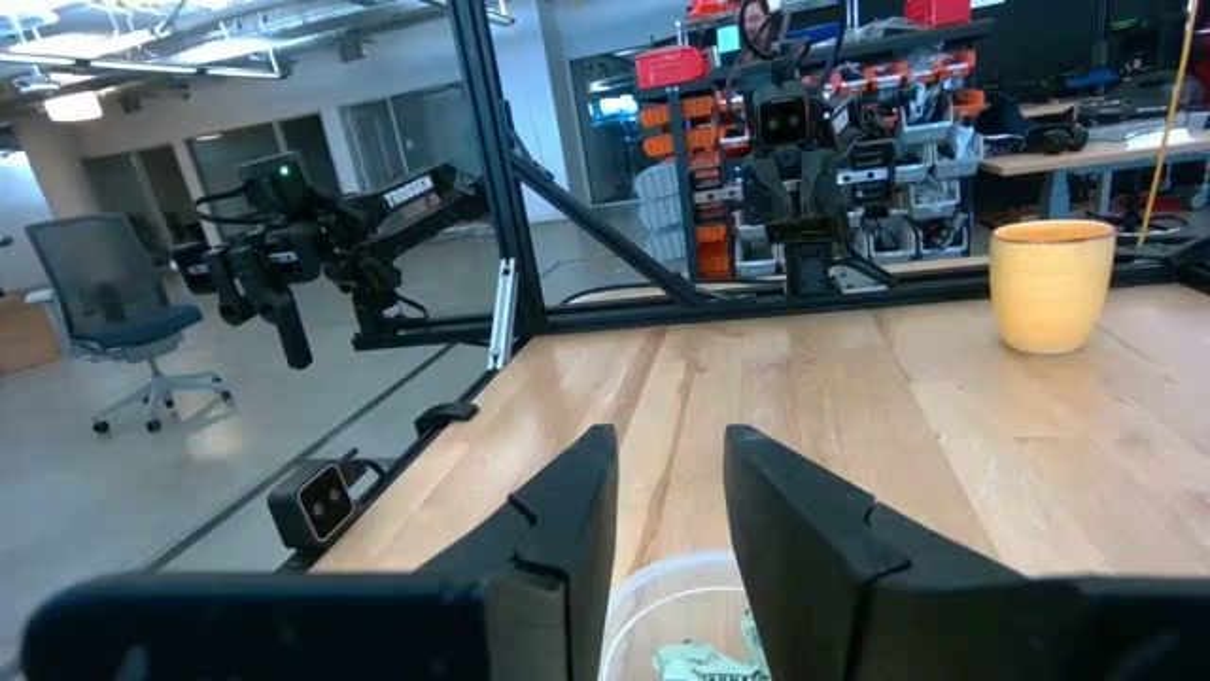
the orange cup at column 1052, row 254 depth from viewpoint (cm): 48.9
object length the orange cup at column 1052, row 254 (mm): 117
